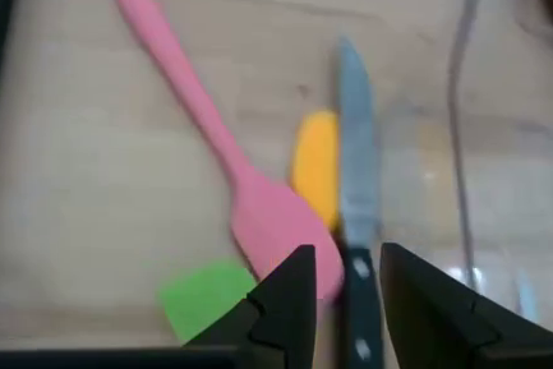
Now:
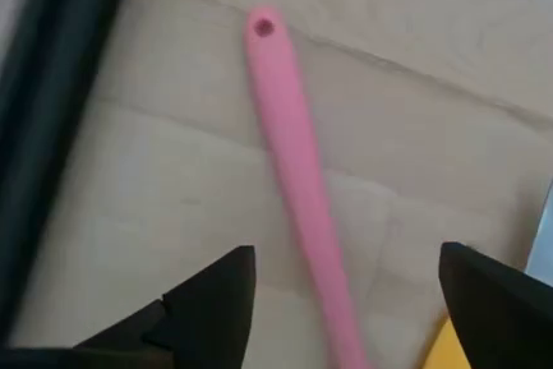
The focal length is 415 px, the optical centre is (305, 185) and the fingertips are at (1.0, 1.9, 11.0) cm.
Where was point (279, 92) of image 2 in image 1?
[143, 10]
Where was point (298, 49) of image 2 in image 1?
out of view
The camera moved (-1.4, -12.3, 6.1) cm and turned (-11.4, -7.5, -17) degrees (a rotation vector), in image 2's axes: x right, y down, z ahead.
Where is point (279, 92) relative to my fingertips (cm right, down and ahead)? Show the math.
Match in image 1: (143, 10)
Lens distortion: small
Without the rotation = (143, 10) rotated by (11.4, 7.5, 17) degrees = (262, -125)
Disparity in y = -125 - 92 = -217 px
Pixels from centre = -125 - 185 = -310 px
Depth = (focal length * move down - pixels from centre * move ahead) / disparity = (415 * (-12.3) - (-310) * 6.1) / (-217) = (-5104.5 - (-1891)) / (-217) = -3213.5 / (-217) = 14.8 cm
Right of the camera = (x - centre x) * depth / focal length = (279 - 305) * 14.8 / 415 = -0.9 cm
Down from the camera = (y - centre y) * depth / focal length = (92 - 185) * 14.8 / 415 = -3.3 cm
From the fingertips = (right, down, depth) - fingertips = (-0.9, -3.3, 14.8) - (1.0, 1.9, 11.0) = (-1.9, -5.2, 3.8) cm
Would the fingertips close on that exact spot? no
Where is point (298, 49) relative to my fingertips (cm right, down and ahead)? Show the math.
Match in image 1: out of view, so can't triangulate
Depth ~ 15.5 cm
Right of the camera = (x - centre x) * depth / focal length = (298 - 305) * 15.5 / 415 = -0.3 cm
Down from the camera = (y - centre y) * depth / focal length = (49 - 185) * 15.5 / 415 = -5.1 cm
From the fingertips = (right, down, depth) - fingertips = (-0.3, -5.1, 15.5) - (1.0, 1.9, 11.0) = (-1.3, -7.0, 4.5) cm
Would the fingertips close on that exact spot? no
